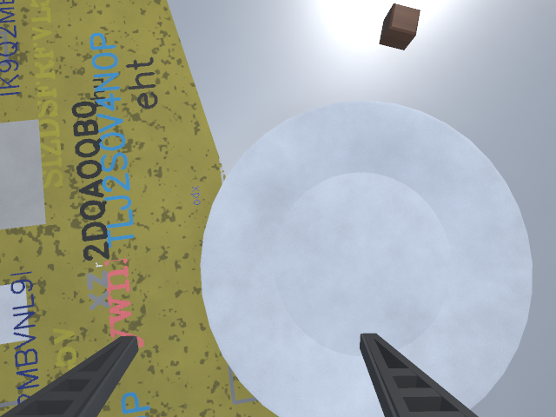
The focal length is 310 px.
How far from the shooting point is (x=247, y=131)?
270 mm

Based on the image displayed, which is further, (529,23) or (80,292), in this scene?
(529,23)

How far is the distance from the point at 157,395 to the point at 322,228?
0.608 feet

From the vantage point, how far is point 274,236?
0.846 feet

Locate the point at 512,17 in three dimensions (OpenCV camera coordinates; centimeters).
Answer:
(22.5, -18.3, 30.0)

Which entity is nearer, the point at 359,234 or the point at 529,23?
the point at 359,234

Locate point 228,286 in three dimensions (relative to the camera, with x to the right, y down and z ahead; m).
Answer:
(-0.038, 0.060, 0.239)

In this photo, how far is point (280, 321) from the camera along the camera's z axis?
0.249 m

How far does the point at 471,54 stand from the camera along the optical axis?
0.960 ft

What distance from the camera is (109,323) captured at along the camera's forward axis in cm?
24.7

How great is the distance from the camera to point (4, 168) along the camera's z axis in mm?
253

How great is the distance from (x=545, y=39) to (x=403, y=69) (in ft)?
0.480

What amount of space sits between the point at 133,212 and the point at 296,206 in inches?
5.30

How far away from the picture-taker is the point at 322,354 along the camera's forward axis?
0.250m

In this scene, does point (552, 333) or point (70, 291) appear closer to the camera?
point (70, 291)

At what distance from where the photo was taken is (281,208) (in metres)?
0.259

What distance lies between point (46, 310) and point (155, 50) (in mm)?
231
